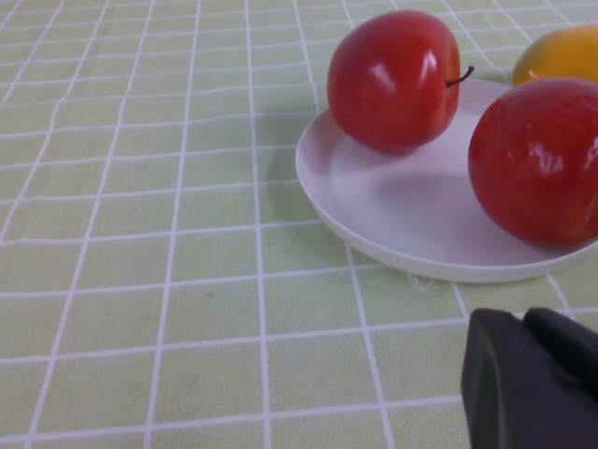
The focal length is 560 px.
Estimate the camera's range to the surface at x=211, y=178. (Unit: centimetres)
About 35.2 centimetres.
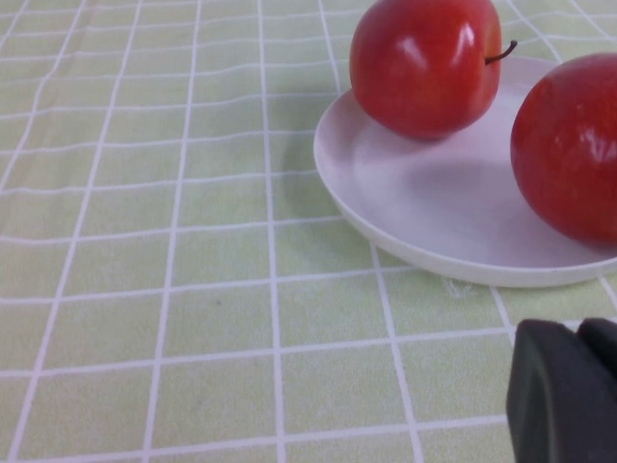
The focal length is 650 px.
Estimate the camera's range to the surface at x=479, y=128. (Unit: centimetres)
About 36.6 centimetres.
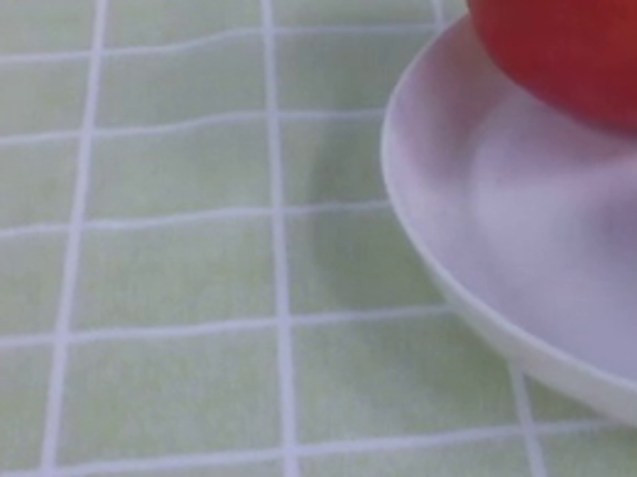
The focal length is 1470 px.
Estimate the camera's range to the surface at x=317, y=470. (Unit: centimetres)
About 28.3 centimetres.
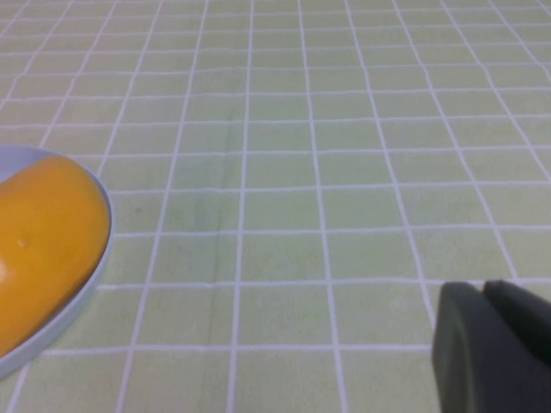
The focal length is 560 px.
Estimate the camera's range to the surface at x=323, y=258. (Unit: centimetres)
About 31.4 centimetres.
